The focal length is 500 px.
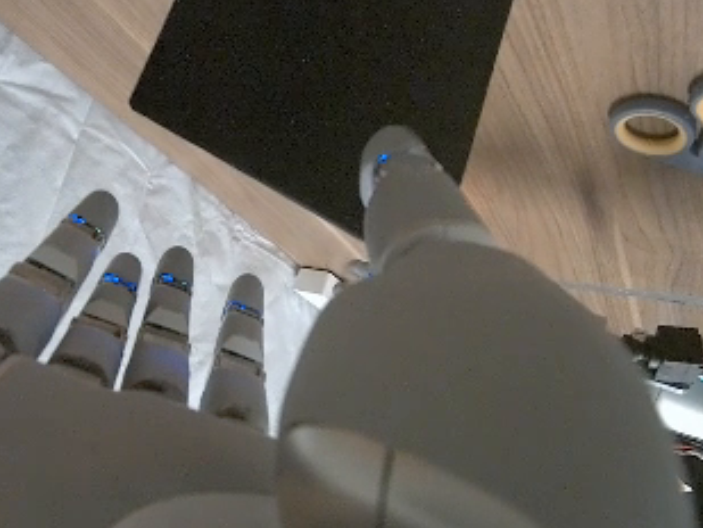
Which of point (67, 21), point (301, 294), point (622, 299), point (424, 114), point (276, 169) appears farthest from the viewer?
point (301, 294)

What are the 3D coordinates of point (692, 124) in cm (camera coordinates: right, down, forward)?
(20.8, -8.2, 38.0)

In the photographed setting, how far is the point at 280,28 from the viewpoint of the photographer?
0.171 metres

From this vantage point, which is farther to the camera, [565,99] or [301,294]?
[301,294]

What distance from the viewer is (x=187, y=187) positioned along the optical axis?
28.39 inches

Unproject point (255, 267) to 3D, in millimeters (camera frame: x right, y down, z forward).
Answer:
(-170, 6, 862)

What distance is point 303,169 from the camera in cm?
16.9

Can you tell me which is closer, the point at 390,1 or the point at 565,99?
the point at 390,1

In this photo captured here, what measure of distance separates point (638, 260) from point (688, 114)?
23.0 cm

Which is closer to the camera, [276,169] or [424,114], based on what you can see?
[276,169]

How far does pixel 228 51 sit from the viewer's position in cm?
16.1

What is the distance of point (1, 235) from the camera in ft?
1.637

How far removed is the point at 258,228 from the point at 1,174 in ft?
1.381

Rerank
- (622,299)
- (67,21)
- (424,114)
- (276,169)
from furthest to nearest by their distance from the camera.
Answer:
(622,299), (67,21), (424,114), (276,169)

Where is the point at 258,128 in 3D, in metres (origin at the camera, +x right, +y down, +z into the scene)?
(-0.031, -0.041, 0.163)

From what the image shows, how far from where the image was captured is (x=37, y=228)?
53.4 centimetres

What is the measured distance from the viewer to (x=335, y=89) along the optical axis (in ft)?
0.580

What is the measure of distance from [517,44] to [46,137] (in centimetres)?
49.4

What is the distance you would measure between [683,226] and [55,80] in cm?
64.5

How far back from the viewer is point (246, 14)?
0.166 metres

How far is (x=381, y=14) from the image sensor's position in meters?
0.190

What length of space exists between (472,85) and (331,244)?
0.616 metres

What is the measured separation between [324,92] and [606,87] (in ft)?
0.882
